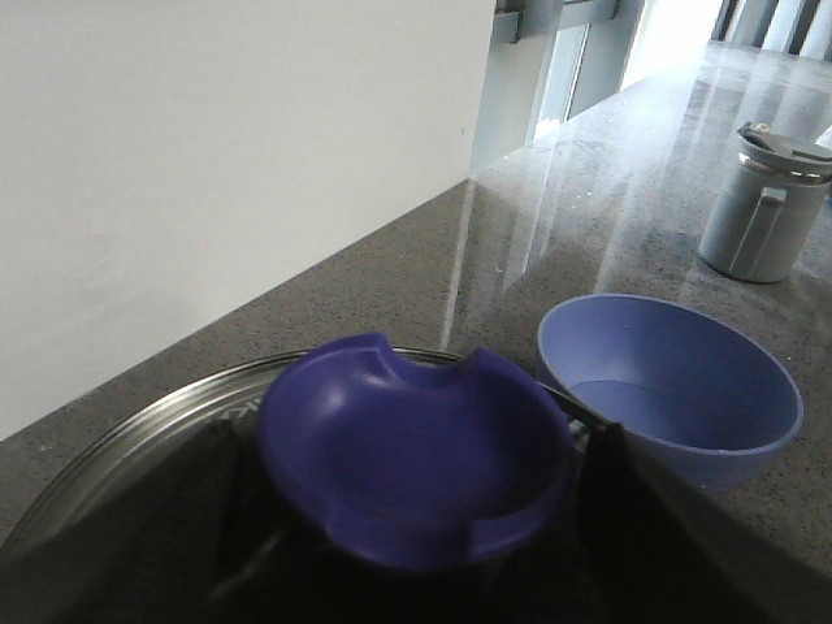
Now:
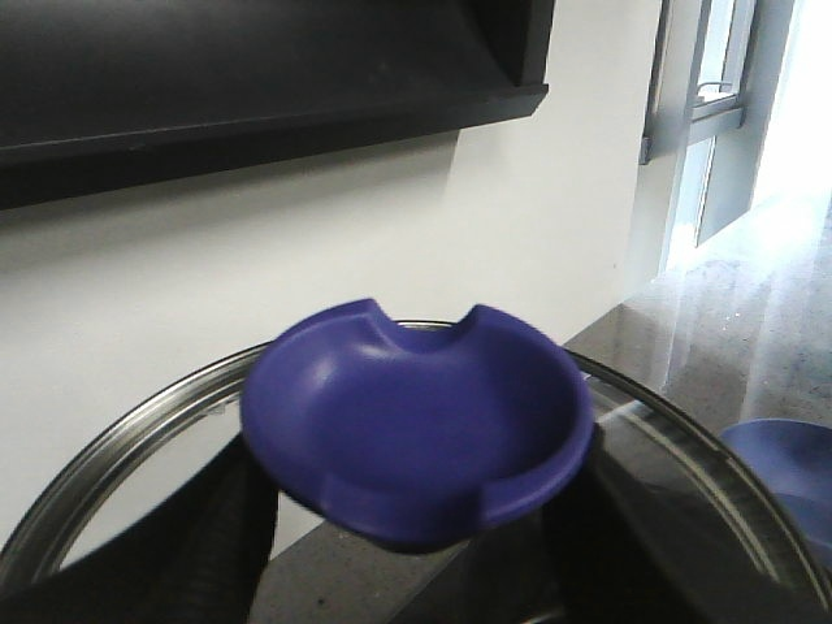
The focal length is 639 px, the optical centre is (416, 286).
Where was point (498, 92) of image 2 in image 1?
out of view
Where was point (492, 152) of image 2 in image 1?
out of view
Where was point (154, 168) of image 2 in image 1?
out of view
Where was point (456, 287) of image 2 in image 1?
[234, 120]
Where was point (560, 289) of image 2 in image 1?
[393, 148]
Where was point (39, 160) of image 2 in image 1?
out of view
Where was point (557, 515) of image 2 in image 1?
on the gripper
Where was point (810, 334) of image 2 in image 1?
[660, 215]
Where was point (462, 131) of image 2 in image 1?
out of view
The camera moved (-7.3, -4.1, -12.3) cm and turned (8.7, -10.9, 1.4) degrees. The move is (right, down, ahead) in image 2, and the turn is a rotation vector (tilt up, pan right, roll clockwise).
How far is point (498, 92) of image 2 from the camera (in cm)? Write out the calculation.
Same point in image 1: out of view, so can't triangulate
Estimated depth ≈ 42.0 cm
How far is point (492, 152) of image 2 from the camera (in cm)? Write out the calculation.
Same point in image 1: out of view, so can't triangulate
Estimated depth ≈ 54.9 cm
